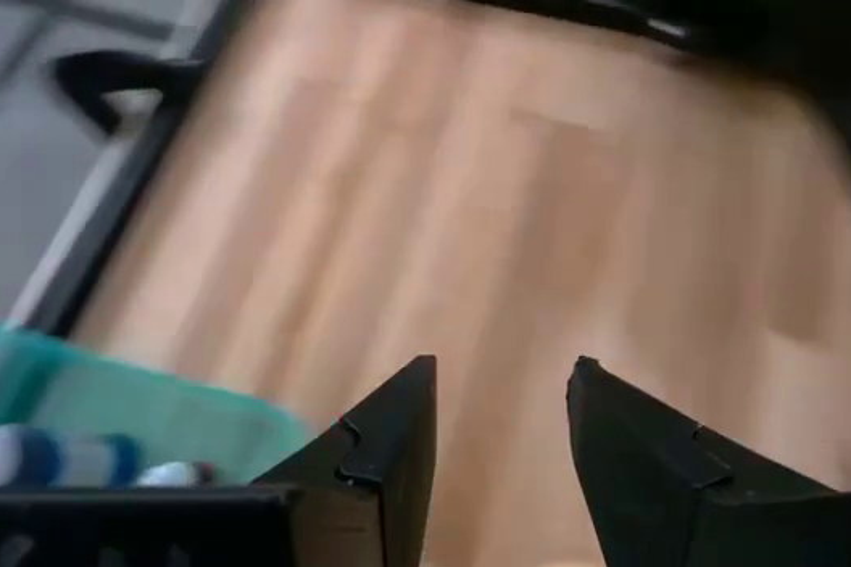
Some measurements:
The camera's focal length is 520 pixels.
- the translucent teal tray at (28, 379) distance along gripper axis: 17.0 centimeters
- the translucent teal tray at (28, 379) lateral side: Left
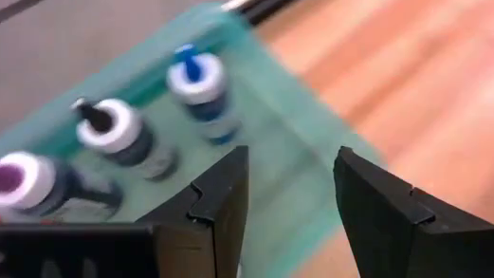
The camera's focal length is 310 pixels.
- the purple-tipped bottle at (35, 187) distance along gripper axis: 3.9 centimeters
- the purple-tipped bottle at (35, 187) lateral side: Left
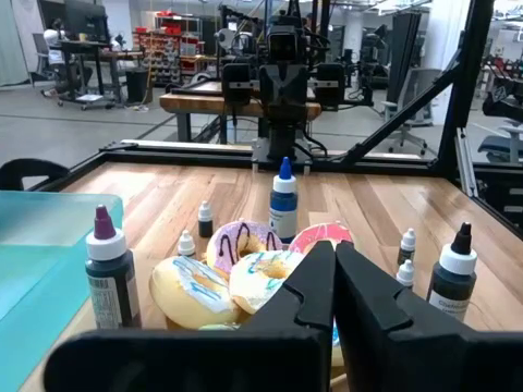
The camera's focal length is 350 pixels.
- the purple-capped bottle at (110, 270) distance along gripper axis: 14.6 centimeters
- the purple-capped bottle at (110, 270) lateral side: Left
